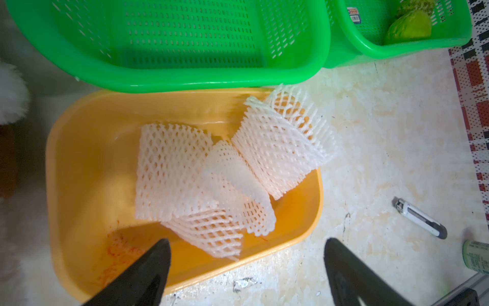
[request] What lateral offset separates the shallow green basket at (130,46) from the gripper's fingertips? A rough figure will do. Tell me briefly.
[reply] Close to 14 centimetres to the left.
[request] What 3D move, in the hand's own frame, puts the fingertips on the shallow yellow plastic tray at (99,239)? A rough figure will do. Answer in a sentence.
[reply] Shift 14 centimetres to the left, 5 centimetres down and 5 centimetres forward.
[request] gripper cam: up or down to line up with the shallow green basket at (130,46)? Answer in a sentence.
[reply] Move up in the image.
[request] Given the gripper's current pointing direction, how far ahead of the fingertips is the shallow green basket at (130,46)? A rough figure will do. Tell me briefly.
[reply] 17 centimetres from the fingertips.
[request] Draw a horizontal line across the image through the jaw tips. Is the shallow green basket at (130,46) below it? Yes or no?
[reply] No.
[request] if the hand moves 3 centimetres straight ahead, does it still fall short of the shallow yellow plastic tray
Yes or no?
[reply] Yes
